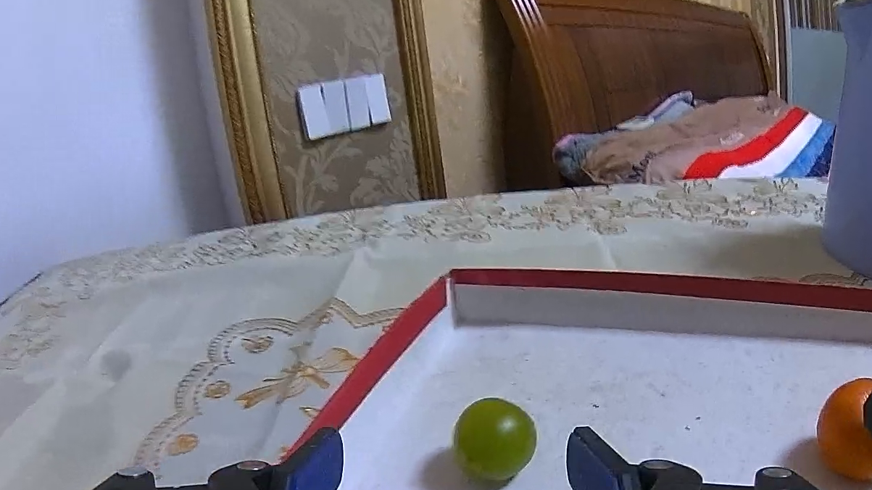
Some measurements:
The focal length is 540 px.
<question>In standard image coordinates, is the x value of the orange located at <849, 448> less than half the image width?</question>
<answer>No</answer>
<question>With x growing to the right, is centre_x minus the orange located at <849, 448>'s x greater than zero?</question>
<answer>No</answer>
